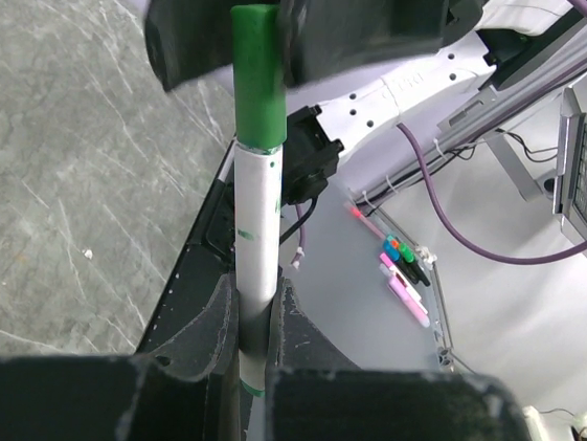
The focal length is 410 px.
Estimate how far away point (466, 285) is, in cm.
106.5
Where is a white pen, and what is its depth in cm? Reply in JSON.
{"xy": [257, 224], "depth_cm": 10.8}
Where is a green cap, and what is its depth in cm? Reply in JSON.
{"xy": [258, 78], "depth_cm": 8.7}
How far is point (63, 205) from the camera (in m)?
0.351
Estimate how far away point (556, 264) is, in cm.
102.9
